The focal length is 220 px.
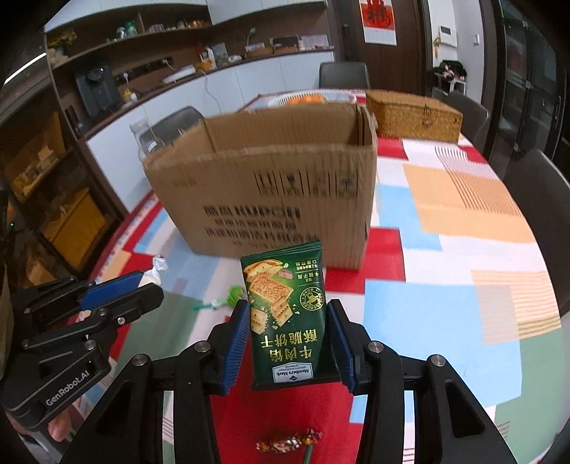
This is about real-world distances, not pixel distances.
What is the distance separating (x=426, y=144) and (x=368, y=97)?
0.668ft

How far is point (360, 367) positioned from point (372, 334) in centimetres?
15.1

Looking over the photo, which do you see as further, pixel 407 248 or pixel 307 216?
pixel 407 248

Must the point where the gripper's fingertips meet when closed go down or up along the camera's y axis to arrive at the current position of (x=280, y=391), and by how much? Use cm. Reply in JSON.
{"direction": "down", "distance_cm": 10.3}

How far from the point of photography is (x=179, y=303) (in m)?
0.259

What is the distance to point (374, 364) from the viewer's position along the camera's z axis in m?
0.069

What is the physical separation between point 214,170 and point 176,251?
0.202 meters

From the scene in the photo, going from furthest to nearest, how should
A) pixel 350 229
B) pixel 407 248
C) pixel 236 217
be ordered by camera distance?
pixel 407 248 → pixel 236 217 → pixel 350 229

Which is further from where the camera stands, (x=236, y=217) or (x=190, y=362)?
(x=236, y=217)

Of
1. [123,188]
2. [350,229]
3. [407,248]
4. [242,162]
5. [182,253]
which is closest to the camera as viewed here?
[242,162]

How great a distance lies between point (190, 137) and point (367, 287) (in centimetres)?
30.4

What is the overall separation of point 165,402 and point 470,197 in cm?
56.0

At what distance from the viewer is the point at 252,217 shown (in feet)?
0.698

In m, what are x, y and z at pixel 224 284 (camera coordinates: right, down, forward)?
(-0.080, 0.049, 0.269)

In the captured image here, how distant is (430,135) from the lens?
1.413 feet

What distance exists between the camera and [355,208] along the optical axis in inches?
6.85

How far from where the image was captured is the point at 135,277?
0.128 metres

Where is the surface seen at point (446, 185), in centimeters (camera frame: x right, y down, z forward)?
(29.8, -11.3, 32.3)

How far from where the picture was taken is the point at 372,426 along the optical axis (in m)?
0.042

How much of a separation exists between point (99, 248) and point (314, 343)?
1.212 meters

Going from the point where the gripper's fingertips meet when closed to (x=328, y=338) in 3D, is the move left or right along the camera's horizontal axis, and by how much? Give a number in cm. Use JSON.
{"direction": "right", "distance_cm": 2.0}

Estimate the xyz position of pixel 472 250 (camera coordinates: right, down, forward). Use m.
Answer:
(0.263, 0.006, 0.231)

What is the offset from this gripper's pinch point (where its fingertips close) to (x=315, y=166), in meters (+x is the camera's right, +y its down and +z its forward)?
(0.019, -0.094, 0.022)

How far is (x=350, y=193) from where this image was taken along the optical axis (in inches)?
6.42

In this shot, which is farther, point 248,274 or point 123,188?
point 123,188

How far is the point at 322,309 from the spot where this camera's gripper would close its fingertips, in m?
0.022
